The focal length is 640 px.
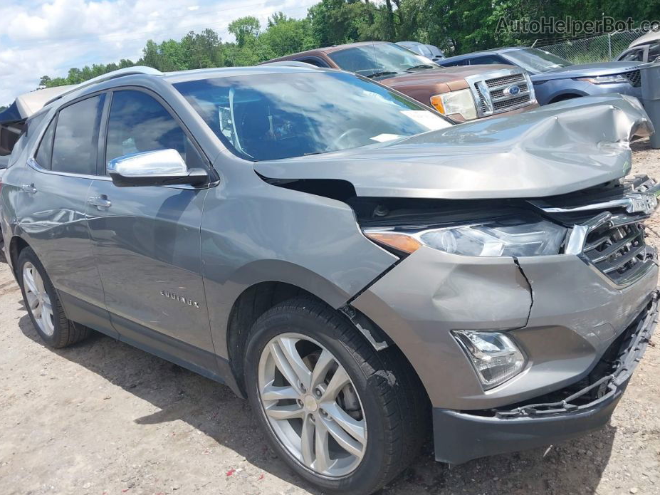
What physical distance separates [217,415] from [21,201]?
2328 mm

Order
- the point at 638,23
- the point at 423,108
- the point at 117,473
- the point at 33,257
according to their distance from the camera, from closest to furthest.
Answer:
the point at 117,473 < the point at 423,108 < the point at 33,257 < the point at 638,23

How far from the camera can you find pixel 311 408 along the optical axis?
2702 mm

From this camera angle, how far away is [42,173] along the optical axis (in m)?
4.52

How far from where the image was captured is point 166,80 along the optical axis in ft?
11.4

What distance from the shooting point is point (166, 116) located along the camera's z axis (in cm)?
338

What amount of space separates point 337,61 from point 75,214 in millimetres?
6180

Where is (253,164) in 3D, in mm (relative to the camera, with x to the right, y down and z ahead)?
(-338, -367, 2859)

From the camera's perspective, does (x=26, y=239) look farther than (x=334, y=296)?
Yes

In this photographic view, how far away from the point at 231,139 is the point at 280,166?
0.48m

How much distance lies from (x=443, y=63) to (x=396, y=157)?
35.5 feet

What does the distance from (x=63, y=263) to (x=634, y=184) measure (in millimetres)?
3451

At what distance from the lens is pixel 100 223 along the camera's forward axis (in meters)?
3.69

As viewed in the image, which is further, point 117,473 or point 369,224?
point 117,473

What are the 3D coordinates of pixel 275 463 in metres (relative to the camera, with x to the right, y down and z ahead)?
(-0.27, 1.04, 3.08)

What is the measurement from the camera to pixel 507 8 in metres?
33.6

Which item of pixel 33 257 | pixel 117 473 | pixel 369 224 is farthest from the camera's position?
pixel 33 257

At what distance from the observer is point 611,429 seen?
293cm

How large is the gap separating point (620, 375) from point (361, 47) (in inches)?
334

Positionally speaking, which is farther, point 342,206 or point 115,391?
point 115,391

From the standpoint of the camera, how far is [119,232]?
3515mm

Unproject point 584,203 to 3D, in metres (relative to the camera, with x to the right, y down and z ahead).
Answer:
(0.95, -0.16, 2.37)

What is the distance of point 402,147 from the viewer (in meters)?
2.84
